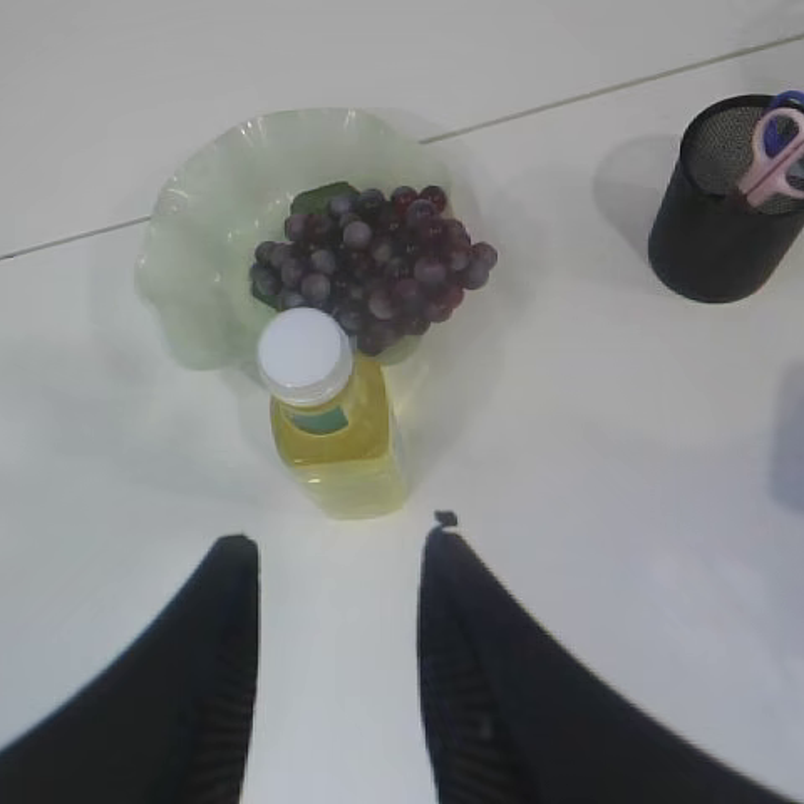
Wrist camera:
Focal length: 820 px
How far are the pincers' tips from the bottle?
Around 10.3 inches, I'd say.
How far is the fingertip position from the grape @ (357, 233)?
That's about 16.3 inches.
